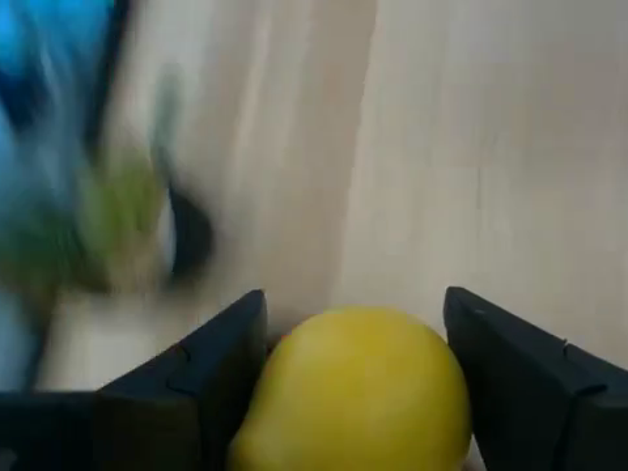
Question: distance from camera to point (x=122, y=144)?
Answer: About 37.5 centimeters.

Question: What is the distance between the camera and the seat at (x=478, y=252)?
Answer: No seat in this image.

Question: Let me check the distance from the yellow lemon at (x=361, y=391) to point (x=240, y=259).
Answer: About 22.6 centimeters.

